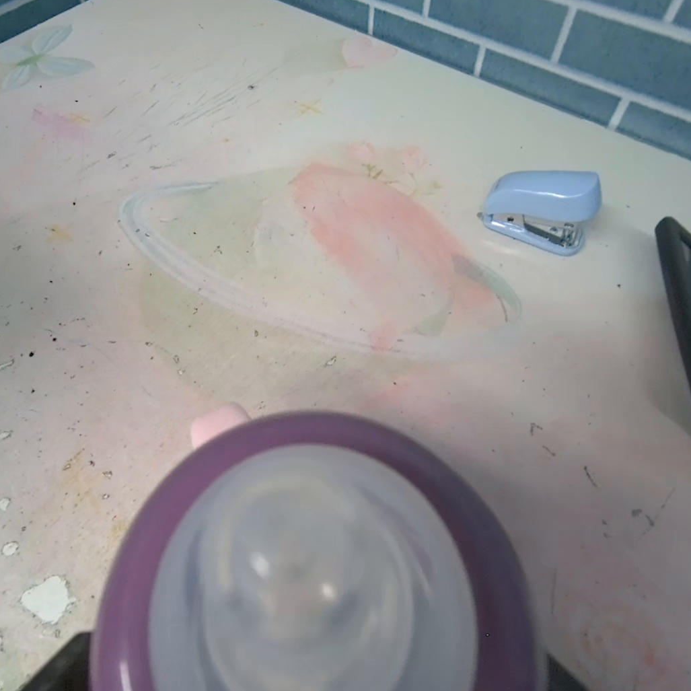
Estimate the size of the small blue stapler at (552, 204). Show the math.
Physical span: about 5.6 cm
Opposite edges: (496, 183), (589, 218)
Span in the image = sqrt((589 - 496)^2 + (218 - 183)^2) = 99 px
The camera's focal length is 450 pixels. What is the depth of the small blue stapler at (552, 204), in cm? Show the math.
Distance = focal length * physical span / span in the image = 450 * 5.6 / 99 = 25.5 cm
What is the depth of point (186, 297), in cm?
28.7
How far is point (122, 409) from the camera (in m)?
0.250
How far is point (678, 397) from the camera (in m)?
0.234
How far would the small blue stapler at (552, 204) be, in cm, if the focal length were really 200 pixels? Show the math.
Distance = focal length * physical span / span in the image = 200 * 5.6 / 99 = 11.3 cm
